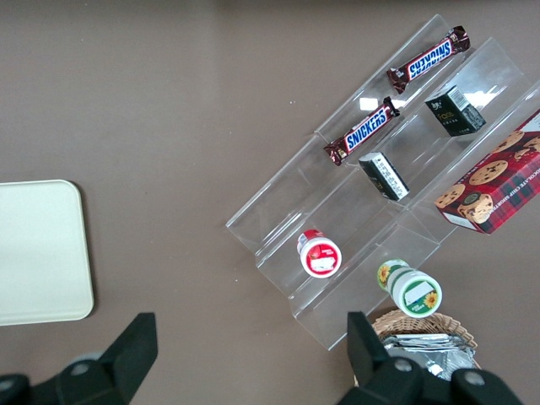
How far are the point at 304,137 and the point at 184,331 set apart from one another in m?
0.424

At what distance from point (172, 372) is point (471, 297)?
1.923ft

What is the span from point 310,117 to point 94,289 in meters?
0.503

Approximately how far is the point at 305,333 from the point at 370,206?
274 millimetres

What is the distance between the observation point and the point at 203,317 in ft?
2.073

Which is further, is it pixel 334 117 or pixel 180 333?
pixel 180 333

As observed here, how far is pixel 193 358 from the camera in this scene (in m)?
0.642

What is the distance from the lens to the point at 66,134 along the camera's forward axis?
1.910ft

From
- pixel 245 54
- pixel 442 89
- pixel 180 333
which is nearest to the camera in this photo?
pixel 442 89

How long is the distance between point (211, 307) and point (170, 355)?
0.404 feet

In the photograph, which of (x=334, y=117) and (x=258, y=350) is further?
(x=258, y=350)

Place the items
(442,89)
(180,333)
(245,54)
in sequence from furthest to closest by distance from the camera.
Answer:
(180,333) > (245,54) > (442,89)

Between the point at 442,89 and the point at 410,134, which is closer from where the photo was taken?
the point at 442,89

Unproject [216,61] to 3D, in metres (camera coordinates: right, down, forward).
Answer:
(-0.101, -0.239, 0.576)

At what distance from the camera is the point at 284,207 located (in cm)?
60.9

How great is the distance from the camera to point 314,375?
65.6 centimetres

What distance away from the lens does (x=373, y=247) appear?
0.507 meters

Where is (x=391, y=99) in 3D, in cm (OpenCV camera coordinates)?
(19.6, -17.1, 56.9)

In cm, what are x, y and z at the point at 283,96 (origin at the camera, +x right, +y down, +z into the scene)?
(1.5, -18.2, 58.9)

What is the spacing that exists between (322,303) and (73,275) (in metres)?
0.448

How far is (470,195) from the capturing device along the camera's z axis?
0.405 m

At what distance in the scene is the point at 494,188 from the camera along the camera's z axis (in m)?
0.383
